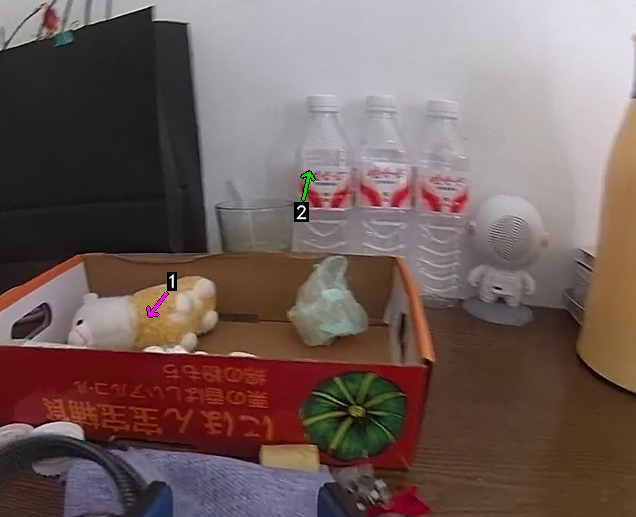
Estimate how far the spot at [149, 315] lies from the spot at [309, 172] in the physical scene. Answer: 0.226 meters
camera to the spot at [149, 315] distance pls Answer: Maybe 0.382 meters.
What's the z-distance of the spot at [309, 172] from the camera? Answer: 0.517 meters.
